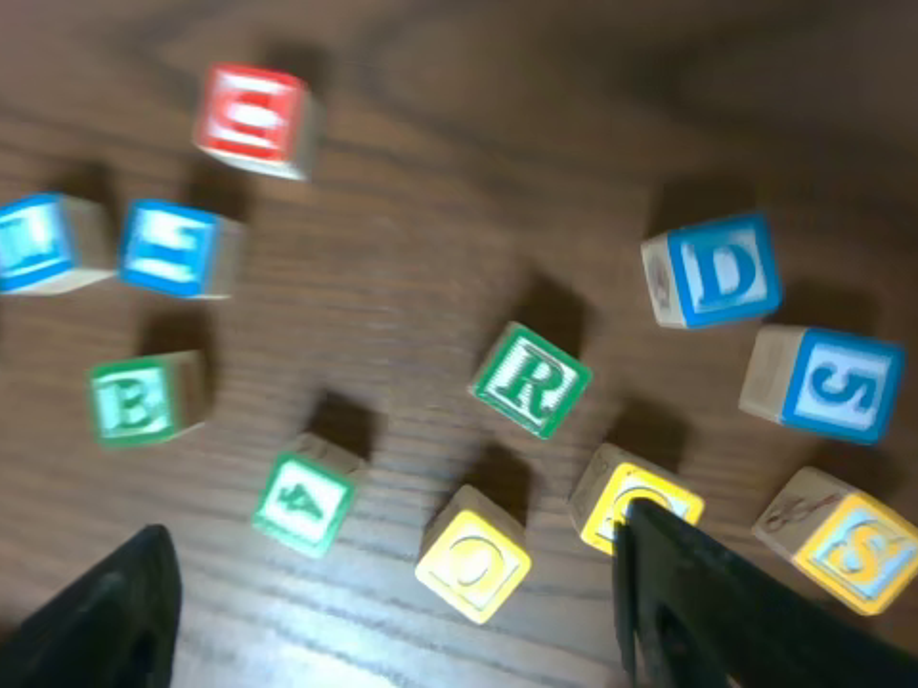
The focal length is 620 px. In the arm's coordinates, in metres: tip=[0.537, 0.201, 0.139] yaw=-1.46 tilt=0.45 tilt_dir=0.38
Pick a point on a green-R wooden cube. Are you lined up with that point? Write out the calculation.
Green-R wooden cube: at (530, 383)
Where the gripper would land: (432, 432)
Offset right in the image ≈ 0.034 m
Offset up in the image ≈ 0.021 m
Image right, in the arm's axes = (cos(yaw), sin(yaw)) = (cos(-1.46), sin(-1.46)) = (0.111, -0.994)
Image up, in the arm's axes = (-sin(yaw), cos(yaw)) = (0.994, 0.111)
Move = offset right * image right + offset up * image up = 0.034 * (0.111, -0.994) + 0.021 * (0.994, 0.111) = (0.025, -0.031) m
Target = tip + move = (0.537, 0.201) + (0.025, -0.031) = (0.562, 0.170) m
Length of the move = sqrt(0.025^2 + (-0.031)^2) = 0.040 m
Lined up (within 0.02 m)? 0.040 >= 0.02, so no
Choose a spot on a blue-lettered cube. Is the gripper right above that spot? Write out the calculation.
Blue-lettered cube: at (823, 375)
Where the gripper would land: (432, 432)
Offset right in the image ≈ 0.122 m
Offset up in the image ≈ 0.025 m
Image right, in the arm's axes = (cos(yaw), sin(yaw)) = (cos(-1.46), sin(-1.46)) = (0.111, -0.994)
Image up, in the arm's axes = (-sin(yaw), cos(yaw)) = (0.994, 0.111)
Move = offset right * image right + offset up * image up = 0.122 * (0.111, -0.994) + 0.025 * (0.994, 0.111) = (0.038, -0.118) m
Target = tip + move = (0.537, 0.201) + (0.038, -0.118) = (0.575, 0.083) m
Length of the move = sqrt(0.038^2 + (-0.118)^2) = 0.124 m
Lined up (within 0.02 m)? 0.124 >= 0.02, so no
